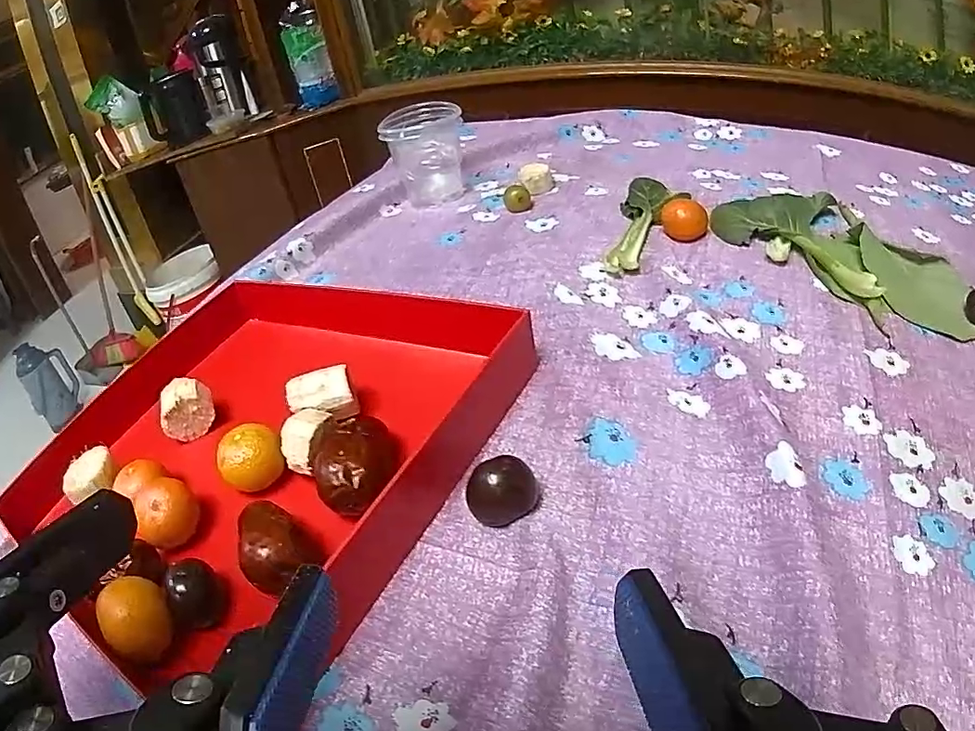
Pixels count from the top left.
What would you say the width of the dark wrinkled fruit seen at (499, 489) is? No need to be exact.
28 mm
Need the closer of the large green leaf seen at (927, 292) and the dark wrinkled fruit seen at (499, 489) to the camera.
The dark wrinkled fruit
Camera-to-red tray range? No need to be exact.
305 mm
